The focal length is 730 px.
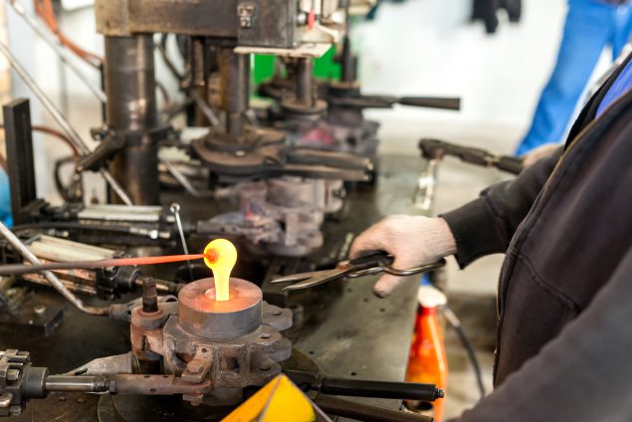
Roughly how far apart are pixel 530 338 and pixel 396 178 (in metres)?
1.28

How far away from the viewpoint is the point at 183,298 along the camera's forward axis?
892mm

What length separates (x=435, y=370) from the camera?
1.64m

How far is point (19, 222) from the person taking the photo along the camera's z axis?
4.44ft

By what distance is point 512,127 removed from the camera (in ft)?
16.0

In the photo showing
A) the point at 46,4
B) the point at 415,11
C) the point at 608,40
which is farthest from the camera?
the point at 415,11

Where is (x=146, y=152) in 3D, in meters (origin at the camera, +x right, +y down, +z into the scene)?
(-0.36, -0.12, 1.56)

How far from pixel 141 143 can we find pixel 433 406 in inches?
32.9

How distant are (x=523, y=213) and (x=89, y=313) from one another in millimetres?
706

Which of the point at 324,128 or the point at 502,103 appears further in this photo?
the point at 502,103

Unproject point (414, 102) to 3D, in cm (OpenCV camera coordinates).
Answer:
(27, -30, 200)

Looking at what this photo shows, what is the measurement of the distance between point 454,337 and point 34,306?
1780 mm

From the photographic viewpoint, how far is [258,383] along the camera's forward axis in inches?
34.5

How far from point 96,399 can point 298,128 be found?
109 centimetres

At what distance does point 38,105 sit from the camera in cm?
219

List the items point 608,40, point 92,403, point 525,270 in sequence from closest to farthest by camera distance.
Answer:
point 525,270, point 92,403, point 608,40

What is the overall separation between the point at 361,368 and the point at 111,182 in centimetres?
70

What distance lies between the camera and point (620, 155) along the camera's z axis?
0.71m

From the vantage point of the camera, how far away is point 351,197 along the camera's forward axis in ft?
6.22

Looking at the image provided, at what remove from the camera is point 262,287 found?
4.15ft

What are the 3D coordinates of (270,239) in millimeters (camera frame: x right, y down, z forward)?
(-89, 55, 1422)

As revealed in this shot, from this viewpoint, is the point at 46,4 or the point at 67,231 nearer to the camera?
the point at 67,231

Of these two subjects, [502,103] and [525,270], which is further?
[502,103]
